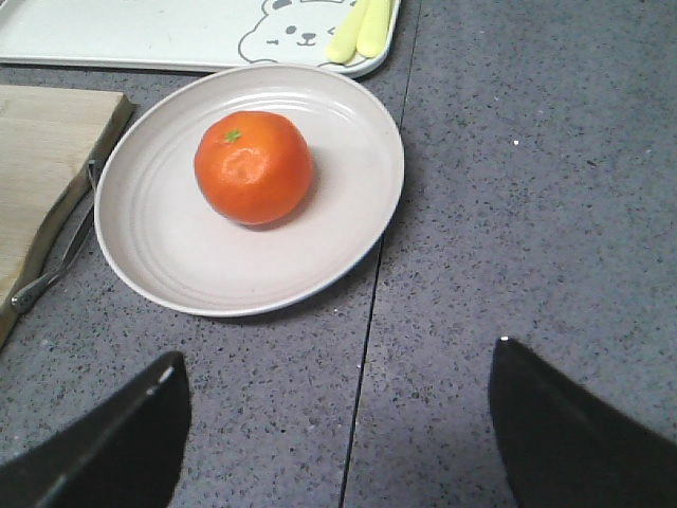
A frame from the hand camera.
If a grasp were aimed at the exact centre of this view, on which side of the gripper would the plate at pixel (194, 261) be, left or right?

left

If I flick the plate at pixel (194, 261) sideways toward whichever left-or-right border of the image is closest, does it go left or right?

left

From the wrist camera's view, which side of the orange at pixel (252, 156) faces away from the gripper: left or right?

left

